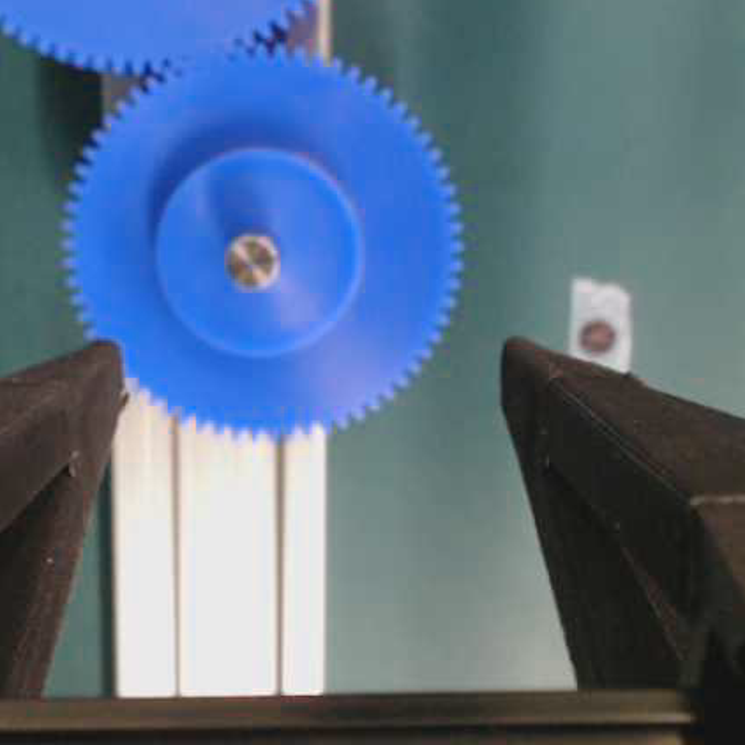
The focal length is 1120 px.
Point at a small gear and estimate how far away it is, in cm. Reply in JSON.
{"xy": [263, 242], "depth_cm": 25.8}
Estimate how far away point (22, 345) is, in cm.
34.5
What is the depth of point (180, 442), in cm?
32.4
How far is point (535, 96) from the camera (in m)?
0.330
